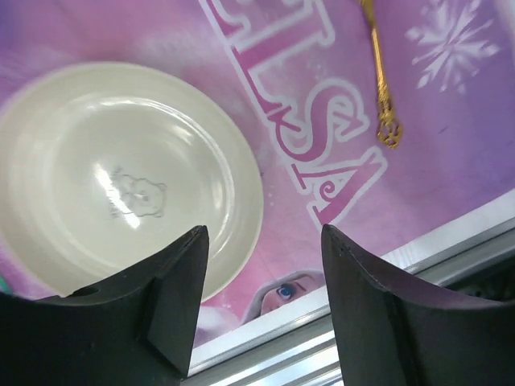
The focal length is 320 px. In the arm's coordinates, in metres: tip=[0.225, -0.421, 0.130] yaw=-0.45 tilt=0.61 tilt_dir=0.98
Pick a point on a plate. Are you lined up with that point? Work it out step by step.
Plate: at (121, 158)
Where the gripper would land if lowered straight down: (251, 182)
Gap right in the image ≈ -0.099 m
Gap up in the image ≈ 0.021 m
Image right, in the arm's axes = (cos(yaw), sin(yaw)) = (cos(-0.45), sin(-0.45)) = (0.900, -0.435)
Image up, in the arm's axes = (-sin(yaw), cos(yaw)) = (0.435, 0.900)
Move = gap right × image right + gap up × image up = -0.099 × (0.900, -0.435) + 0.021 × (0.435, 0.900) = (-0.080, 0.062) m
Target = tip + move = (0.225, -0.421) + (-0.080, 0.062) = (0.145, -0.359) m
Distance to move = √((-0.080)² + 0.062²) = 0.101 m
Lined up (within 0.02 m)? 0.101 ≥ 0.02, so no
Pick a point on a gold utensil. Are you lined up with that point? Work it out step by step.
Gold utensil: at (390, 128)
Where the gripper would land if lowered straight down: (251, 182)
Gap right in the image ≈ 0.112 m
Gap up in the image ≈ 0.042 m
Image right, in the arm's axes = (cos(yaw), sin(yaw)) = (cos(-0.45), sin(-0.45)) = (0.900, -0.435)
Image up, in the arm's axes = (-sin(yaw), cos(yaw)) = (0.435, 0.900)
Move = gap right × image right + gap up × image up = 0.112 × (0.900, -0.435) + 0.042 × (0.435, 0.900) = (0.119, -0.011) m
Target = tip + move = (0.225, -0.421) + (0.119, -0.011) = (0.344, -0.432) m
Distance to move = √(0.119² + (-0.011)²) = 0.120 m
Lined up (within 0.02 m)? 0.120 ≥ 0.02, so no
